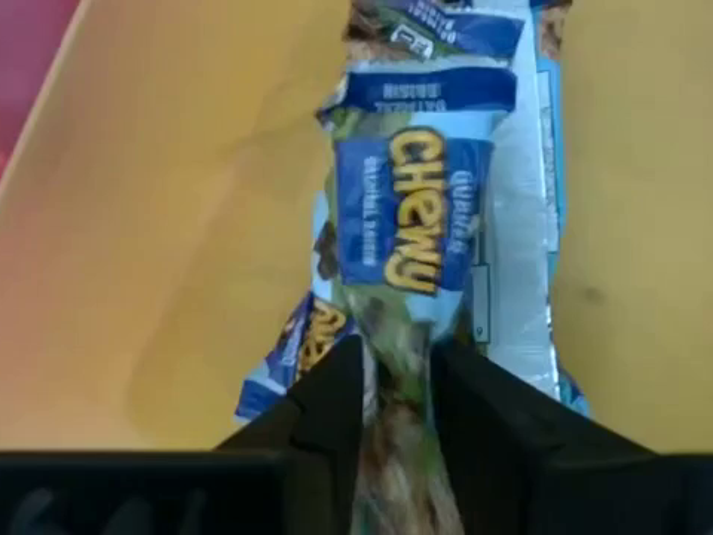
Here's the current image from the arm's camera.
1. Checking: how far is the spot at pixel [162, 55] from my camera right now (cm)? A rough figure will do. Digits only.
15
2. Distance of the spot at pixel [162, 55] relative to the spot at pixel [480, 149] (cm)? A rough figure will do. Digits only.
11
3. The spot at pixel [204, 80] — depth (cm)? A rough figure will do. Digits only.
15
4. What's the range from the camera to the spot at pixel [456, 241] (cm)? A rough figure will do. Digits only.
9
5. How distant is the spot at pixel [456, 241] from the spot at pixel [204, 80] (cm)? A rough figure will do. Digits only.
10
